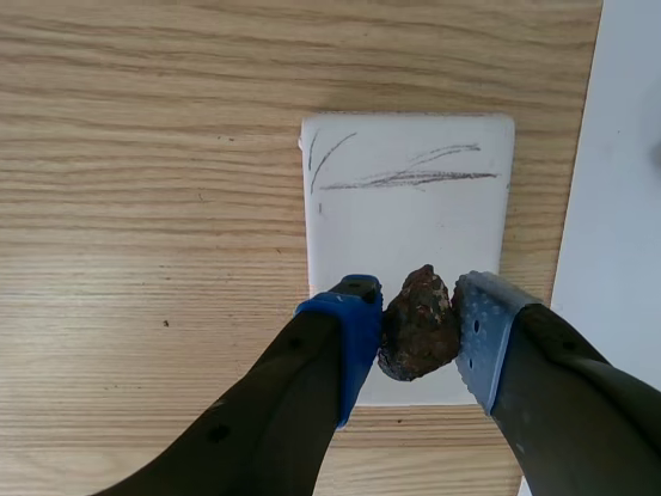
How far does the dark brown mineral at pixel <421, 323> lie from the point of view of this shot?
approx. 127 mm

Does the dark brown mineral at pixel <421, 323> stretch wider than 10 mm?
yes

